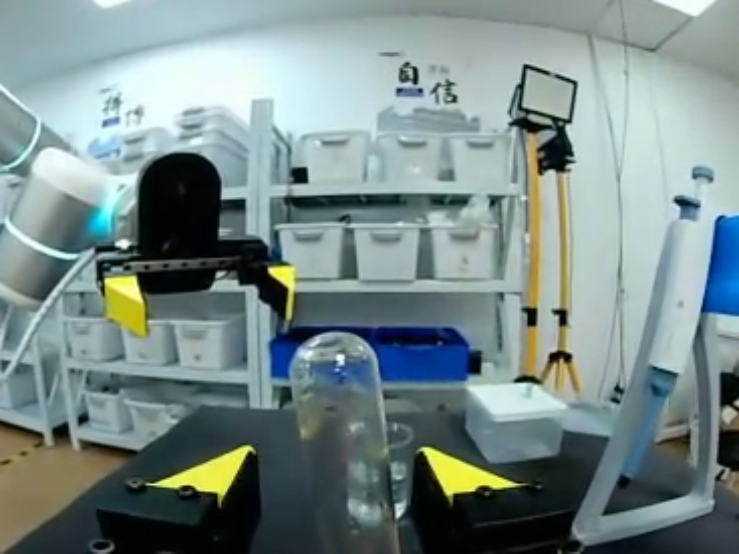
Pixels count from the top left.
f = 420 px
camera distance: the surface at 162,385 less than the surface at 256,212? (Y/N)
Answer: N
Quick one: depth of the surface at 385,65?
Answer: ~2.35m
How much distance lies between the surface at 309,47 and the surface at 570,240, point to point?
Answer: ~1.97m
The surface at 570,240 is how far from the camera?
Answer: ~2.30m
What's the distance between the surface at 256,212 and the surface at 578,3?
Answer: ~2.30m
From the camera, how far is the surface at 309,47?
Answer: ~2.37m
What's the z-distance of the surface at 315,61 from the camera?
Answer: ~2.37m
